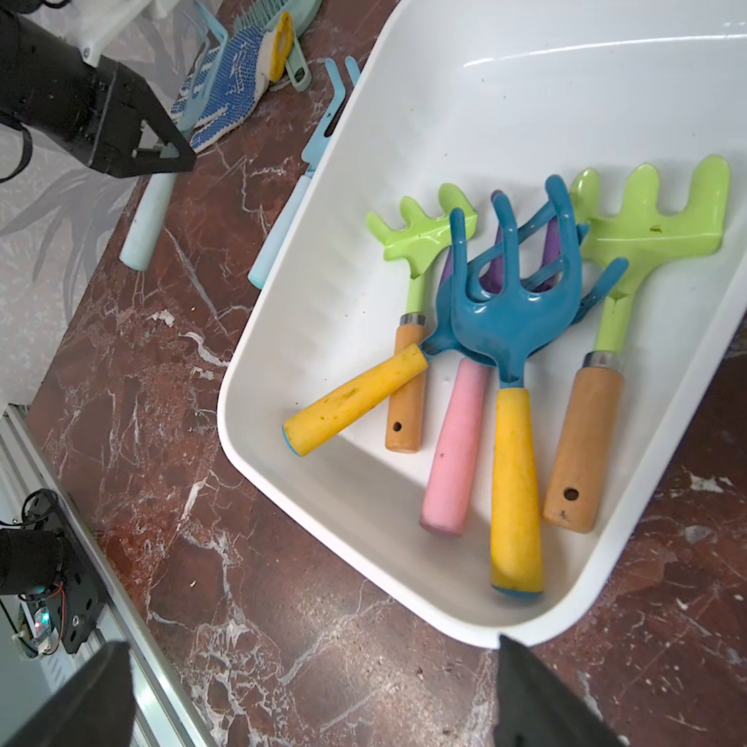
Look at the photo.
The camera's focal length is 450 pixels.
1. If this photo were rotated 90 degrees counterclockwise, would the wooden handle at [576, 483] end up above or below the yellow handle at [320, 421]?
above
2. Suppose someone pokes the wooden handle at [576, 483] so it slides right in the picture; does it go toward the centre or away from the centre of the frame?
away from the centre
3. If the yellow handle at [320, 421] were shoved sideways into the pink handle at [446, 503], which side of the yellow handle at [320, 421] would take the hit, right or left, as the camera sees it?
right
